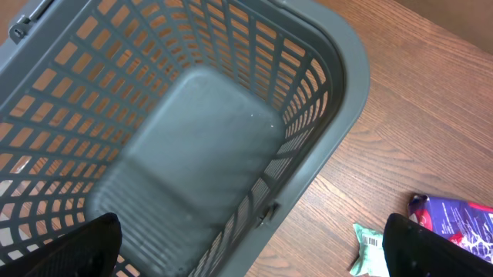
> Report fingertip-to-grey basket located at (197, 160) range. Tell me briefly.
It's 37.5 centimeters.
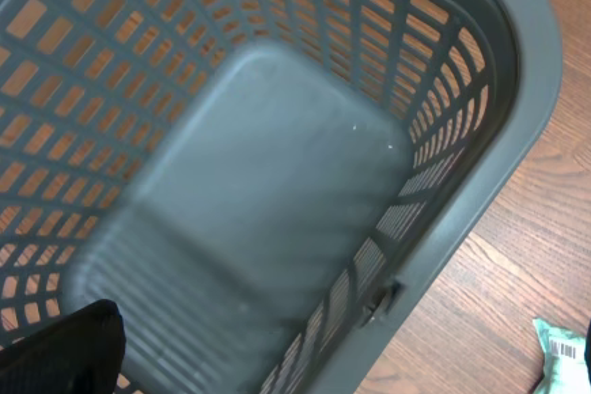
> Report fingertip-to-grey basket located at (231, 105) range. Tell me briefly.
It's 41.3 centimeters.
